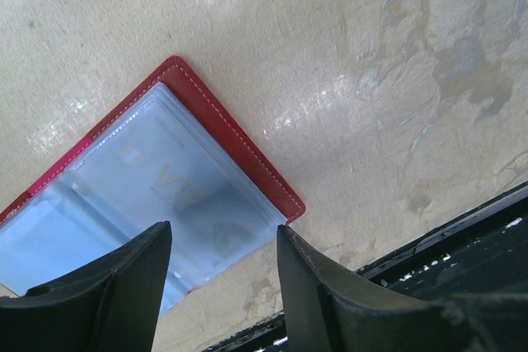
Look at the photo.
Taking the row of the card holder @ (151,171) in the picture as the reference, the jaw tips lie below it.
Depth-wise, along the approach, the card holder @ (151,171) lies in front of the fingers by 1 inch.
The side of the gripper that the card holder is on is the left.
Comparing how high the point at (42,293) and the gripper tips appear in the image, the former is lower.
